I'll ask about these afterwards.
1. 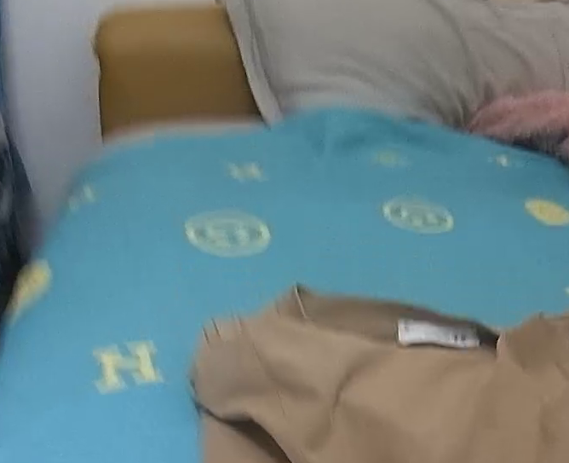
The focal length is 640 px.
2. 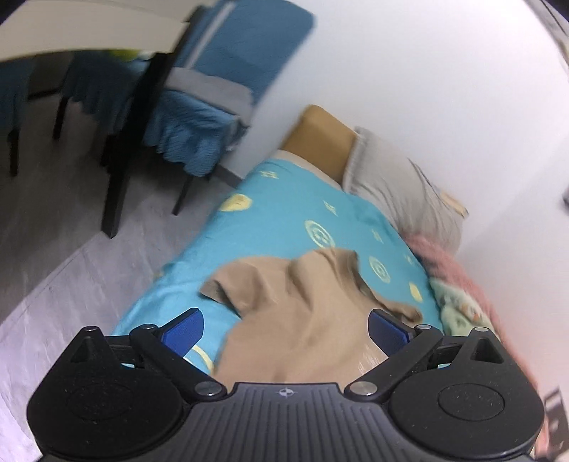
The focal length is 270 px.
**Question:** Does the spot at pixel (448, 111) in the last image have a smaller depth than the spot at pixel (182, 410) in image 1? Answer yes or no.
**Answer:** No.

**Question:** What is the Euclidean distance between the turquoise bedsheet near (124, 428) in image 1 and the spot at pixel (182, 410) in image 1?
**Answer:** 3.7 cm.

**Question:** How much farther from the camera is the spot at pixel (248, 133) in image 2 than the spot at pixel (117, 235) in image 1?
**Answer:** 52.9 cm.

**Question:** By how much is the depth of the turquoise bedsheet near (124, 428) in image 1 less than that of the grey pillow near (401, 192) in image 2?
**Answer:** 59.0 cm.

